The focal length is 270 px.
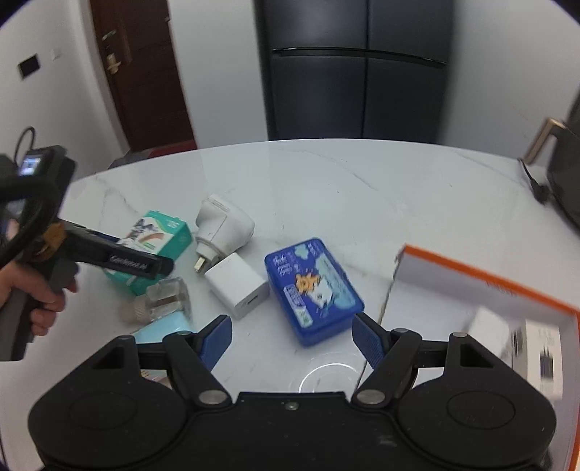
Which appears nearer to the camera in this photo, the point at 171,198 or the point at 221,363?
the point at 221,363

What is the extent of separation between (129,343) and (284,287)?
0.156 meters

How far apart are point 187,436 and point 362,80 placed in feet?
4.146

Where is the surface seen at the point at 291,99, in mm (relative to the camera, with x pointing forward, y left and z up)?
(1046, 4, 678)

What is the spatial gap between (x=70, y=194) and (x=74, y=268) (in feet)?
1.437

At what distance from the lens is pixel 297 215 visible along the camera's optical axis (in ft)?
1.082

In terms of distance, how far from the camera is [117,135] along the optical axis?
1824mm

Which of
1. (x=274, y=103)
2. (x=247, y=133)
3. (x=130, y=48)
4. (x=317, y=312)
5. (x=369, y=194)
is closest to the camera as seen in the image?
(x=317, y=312)

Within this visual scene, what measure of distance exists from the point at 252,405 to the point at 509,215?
1.450ft

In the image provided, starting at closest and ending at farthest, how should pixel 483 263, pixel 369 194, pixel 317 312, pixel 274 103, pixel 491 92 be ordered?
1. pixel 317 312
2. pixel 483 263
3. pixel 369 194
4. pixel 491 92
5. pixel 274 103

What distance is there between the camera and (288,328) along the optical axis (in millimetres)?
234

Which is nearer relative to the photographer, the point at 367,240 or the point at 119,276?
the point at 119,276

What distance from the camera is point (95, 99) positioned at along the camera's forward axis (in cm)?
147.3

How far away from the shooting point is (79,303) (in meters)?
0.258

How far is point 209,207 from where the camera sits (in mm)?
261

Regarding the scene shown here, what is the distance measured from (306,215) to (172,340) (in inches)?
10.36

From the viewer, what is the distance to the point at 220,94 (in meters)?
0.997

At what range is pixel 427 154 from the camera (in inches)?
16.66

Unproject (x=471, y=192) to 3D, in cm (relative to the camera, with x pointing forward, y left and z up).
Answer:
(35.1, -28.3, 9.7)

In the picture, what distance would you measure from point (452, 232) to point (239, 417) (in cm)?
33.4

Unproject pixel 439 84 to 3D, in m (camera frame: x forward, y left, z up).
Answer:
(0.939, -0.685, 0.788)

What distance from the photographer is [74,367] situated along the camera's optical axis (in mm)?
203

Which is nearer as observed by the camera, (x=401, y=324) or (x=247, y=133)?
(x=401, y=324)
